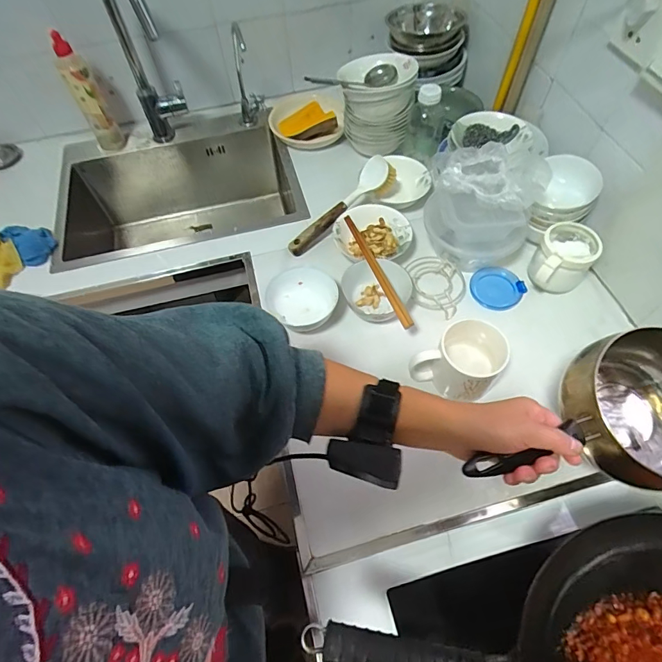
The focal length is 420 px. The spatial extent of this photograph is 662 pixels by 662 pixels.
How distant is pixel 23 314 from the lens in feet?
0.716

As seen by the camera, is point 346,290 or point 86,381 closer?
point 86,381

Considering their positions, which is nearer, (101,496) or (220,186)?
(101,496)

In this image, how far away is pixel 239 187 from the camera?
1054 mm

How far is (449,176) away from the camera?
2.042ft

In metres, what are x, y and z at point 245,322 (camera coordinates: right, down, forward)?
(-0.082, -0.008, 0.402)

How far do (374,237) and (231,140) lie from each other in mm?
458

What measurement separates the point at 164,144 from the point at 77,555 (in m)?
0.923

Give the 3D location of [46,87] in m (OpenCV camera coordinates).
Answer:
(-0.564, -0.483, 0.831)

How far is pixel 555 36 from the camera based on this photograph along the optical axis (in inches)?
27.95

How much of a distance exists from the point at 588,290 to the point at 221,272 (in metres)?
0.649

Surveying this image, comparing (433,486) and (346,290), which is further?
(346,290)

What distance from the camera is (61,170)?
36.37 inches

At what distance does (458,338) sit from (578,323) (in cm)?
25.4

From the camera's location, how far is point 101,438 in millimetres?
242

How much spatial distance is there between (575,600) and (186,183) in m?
1.055

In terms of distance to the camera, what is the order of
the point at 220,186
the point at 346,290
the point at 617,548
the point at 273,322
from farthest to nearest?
the point at 220,186
the point at 346,290
the point at 617,548
the point at 273,322

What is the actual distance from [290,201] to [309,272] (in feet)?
1.561

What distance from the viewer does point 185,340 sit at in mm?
331

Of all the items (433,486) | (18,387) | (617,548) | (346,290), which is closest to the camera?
(18,387)

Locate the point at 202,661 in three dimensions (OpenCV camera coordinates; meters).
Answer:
(-0.082, 0.211, 0.268)

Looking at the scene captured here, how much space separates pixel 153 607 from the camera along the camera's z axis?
240 mm

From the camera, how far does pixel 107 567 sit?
0.219 meters
